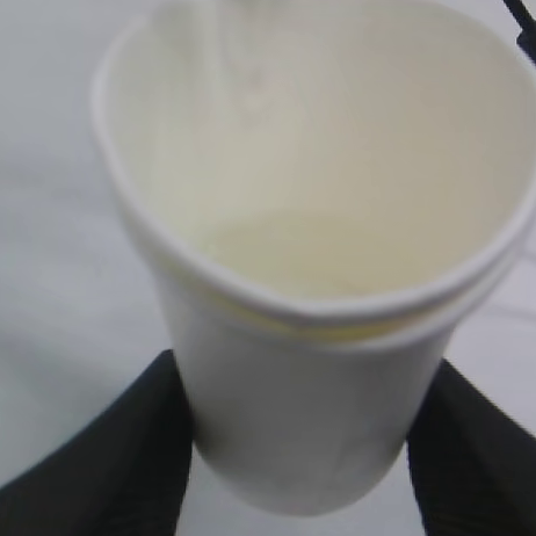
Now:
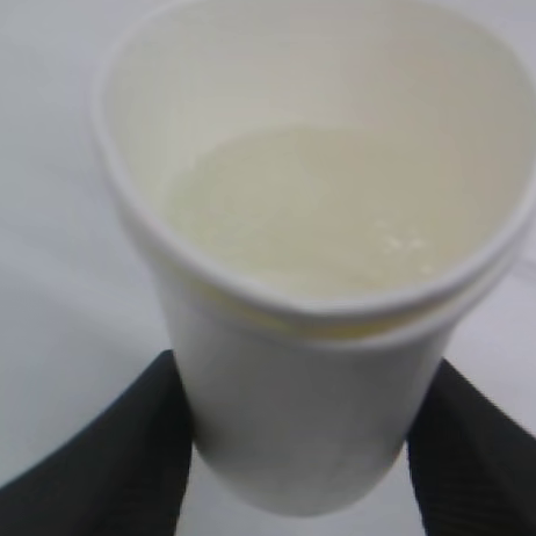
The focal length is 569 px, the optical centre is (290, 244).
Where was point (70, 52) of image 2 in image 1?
out of view
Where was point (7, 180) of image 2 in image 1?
out of view
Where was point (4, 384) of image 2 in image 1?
out of view
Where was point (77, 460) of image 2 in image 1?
on the gripper
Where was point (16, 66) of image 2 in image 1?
out of view
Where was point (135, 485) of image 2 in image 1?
on the gripper
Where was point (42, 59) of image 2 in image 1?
out of view
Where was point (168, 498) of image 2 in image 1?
on the gripper
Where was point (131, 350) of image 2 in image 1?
out of view
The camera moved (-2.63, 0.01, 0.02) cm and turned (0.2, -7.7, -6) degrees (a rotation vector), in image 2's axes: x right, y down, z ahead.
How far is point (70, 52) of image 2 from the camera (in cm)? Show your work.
Same point in image 1: out of view, so can't triangulate
Estimated depth ≈ 39.0 cm
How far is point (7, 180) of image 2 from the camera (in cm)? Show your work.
Same point in image 1: out of view, so can't triangulate
Estimated depth ≈ 29.9 cm
